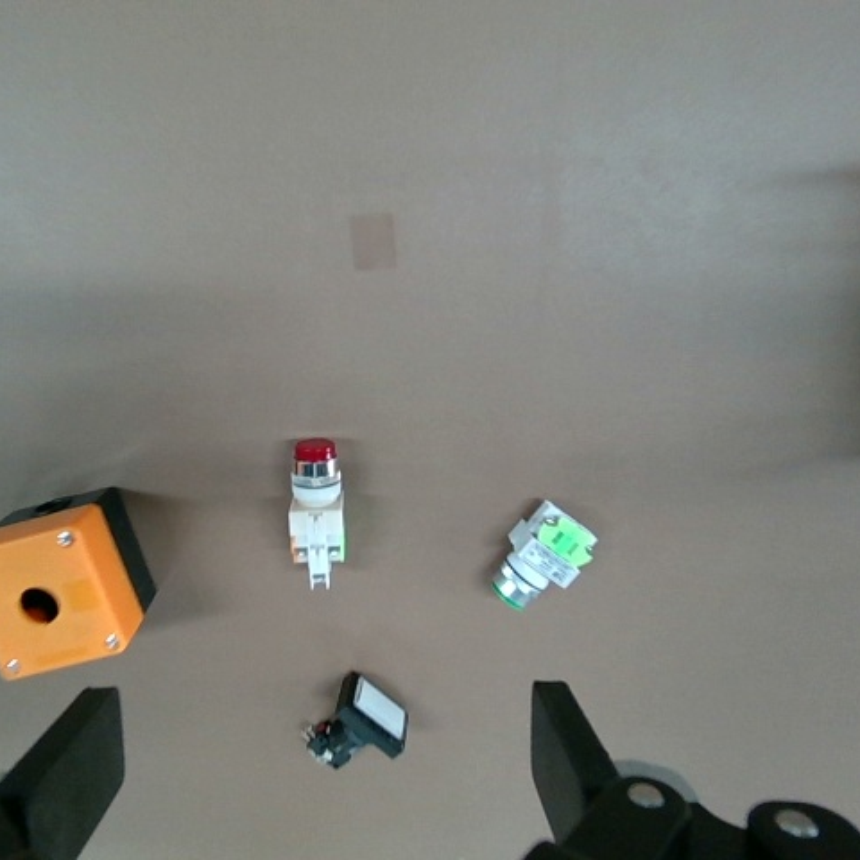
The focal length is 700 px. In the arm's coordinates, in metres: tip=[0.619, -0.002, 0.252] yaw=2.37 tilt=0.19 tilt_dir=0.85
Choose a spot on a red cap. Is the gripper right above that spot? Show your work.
Red cap: at (310, 448)
Spot straight below the gripper: (351, 423)
Gap right in the image ≈ -0.022 m
Gap up in the image ≈ -0.007 m
Image right, in the arm's axes = (cos(yaw), sin(yaw)) = (cos(2.37), sin(2.37)) = (-0.717, 0.697)
Image up, in the arm's axes = (-sin(yaw), cos(yaw)) = (-0.697, -0.717)
Move = gap right × image right + gap up × image up = -0.022 × (-0.717, 0.697) + (-0.007) × (-0.697, -0.717) = (0.021, -0.010) m
New position = tip + move = (0.619, -0.002) + (0.021, -0.010) = (0.640, -0.012) m
Length of the move = √(0.021² + (-0.010)²) = 0.023 m
Lined up (within 0.02 m)? 0.023 ≥ 0.02, so no
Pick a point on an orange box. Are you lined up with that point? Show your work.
Orange box: at (56, 583)
Spot straight below the gripper: (351, 423)
Gap right in the image ≈ -0.156 m
Gap up in the image ≈ -0.066 m
Image right, in the arm's axes = (cos(yaw), sin(yaw)) = (cos(2.37), sin(2.37)) = (-0.717, 0.697)
Image up, in the arm's axes = (-sin(yaw), cos(yaw)) = (-0.697, -0.717)
Move = gap right × image right + gap up × image up = -0.156 × (-0.717, 0.697) + (-0.066) × (-0.697, -0.717) = (0.158, -0.061) m
New position = tip + move = (0.619, -0.002) + (0.158, -0.061) = (0.777, -0.063) m
Length of the move = √(0.158² + (-0.061)²) = 0.169 m
Lined up (within 0.02 m)? 0.169 ≥ 0.02, so no
